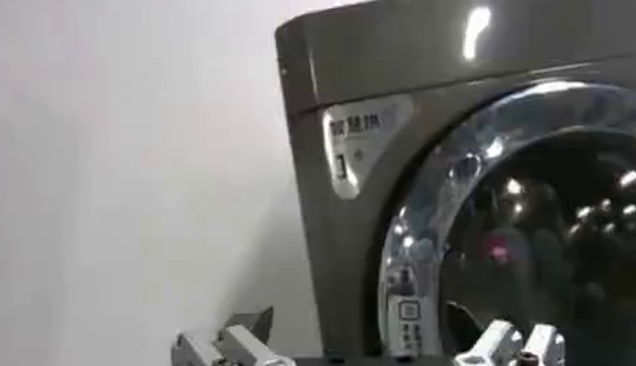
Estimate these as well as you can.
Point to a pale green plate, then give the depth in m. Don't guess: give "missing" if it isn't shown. missing
